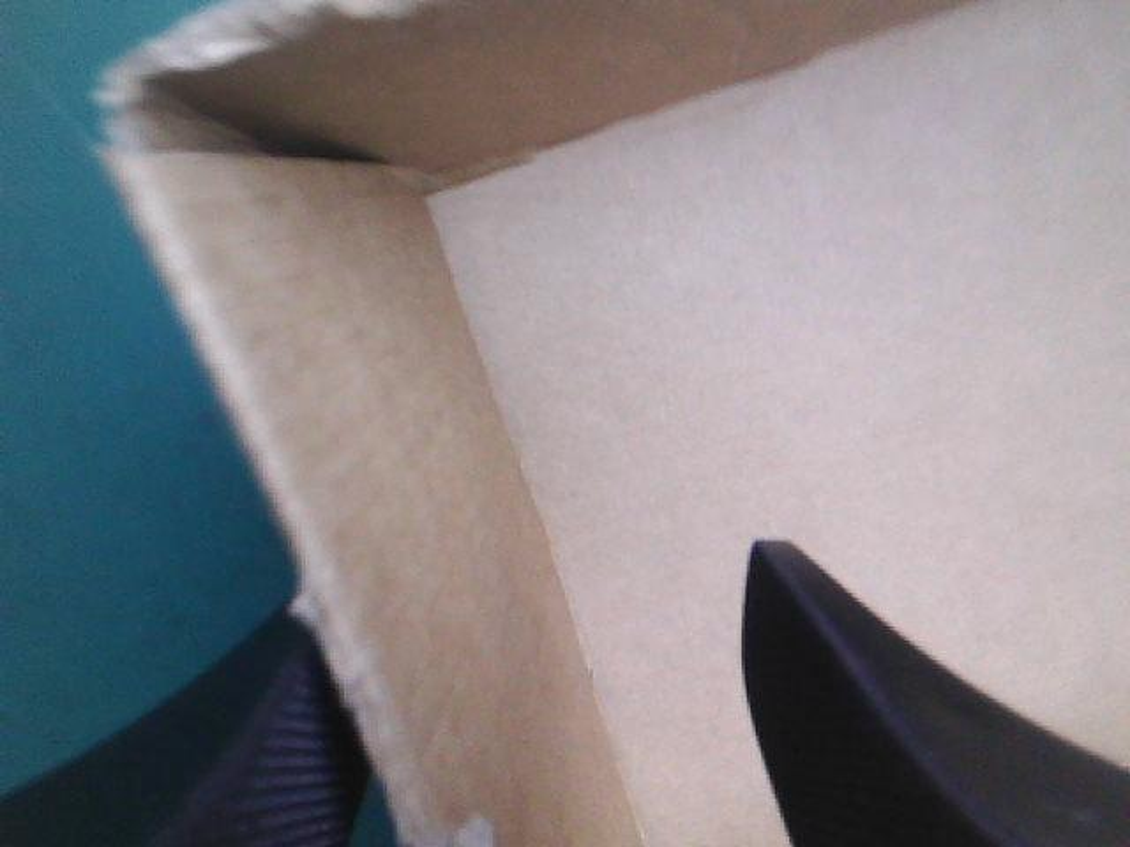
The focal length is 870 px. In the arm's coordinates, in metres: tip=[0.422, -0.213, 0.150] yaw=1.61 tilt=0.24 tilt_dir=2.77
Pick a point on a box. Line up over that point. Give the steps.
Box: pixel (578, 295)
Where the gripper would land: (534, 483)
Gap right in the picture ≈ 0.011 m
Gap up in the picture ≈ 0.040 m
Picture right, in the arm's axes = (cos(yaw), sin(yaw)) = (cos(1.61), sin(1.61)) = (-0.039, 0.999)
Picture up, in the arm's axes = (-sin(yaw), cos(yaw)) = (-0.999, -0.039)
Move = gap right × picture right + gap up × picture up = 0.011 × (-0.039, 0.999) + 0.040 × (-0.999, -0.039) = (-0.040, 0.009) m
New position = tip + move = (0.422, -0.213) + (-0.040, 0.009) = (0.382, -0.204) m
Distance to move = √((-0.040)² + 0.009²) = 0.041 m
Lined up before the move (within 0.02 m)? 0.041 ≥ 0.02, so no
